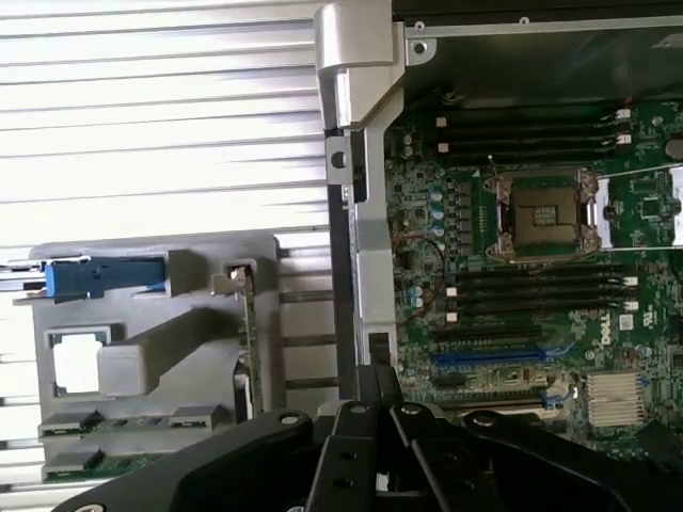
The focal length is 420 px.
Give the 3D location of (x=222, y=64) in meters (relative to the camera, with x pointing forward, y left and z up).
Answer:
(0.361, 0.102, 0.170)

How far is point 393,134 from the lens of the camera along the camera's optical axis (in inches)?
13.85

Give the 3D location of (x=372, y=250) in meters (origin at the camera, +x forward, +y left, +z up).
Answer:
(0.201, -0.015, 0.005)

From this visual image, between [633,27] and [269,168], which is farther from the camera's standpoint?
[269,168]

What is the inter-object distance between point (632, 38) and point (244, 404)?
0.33 m

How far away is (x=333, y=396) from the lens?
1.229 ft

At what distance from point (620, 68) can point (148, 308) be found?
0.41 metres

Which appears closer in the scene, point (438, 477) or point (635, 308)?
point (438, 477)

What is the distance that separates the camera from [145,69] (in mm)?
361

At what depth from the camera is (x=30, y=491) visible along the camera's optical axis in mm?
378

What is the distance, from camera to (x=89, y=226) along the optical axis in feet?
1.21

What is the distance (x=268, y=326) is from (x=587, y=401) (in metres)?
0.28

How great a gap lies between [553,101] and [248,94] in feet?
0.84

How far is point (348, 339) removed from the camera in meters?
0.35

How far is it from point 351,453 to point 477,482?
0.03 meters

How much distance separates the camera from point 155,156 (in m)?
0.36

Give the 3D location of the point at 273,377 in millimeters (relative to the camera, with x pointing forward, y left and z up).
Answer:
(371, 59, -103)

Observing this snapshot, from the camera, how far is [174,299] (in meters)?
0.36

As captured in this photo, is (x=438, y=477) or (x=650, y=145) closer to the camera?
(x=438, y=477)

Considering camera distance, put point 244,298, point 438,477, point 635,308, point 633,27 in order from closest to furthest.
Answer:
point 438,477 < point 633,27 < point 244,298 < point 635,308

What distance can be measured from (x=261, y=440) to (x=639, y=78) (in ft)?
1.18

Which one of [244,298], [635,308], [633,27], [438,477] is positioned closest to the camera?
[438,477]

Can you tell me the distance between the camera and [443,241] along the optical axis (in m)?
0.35
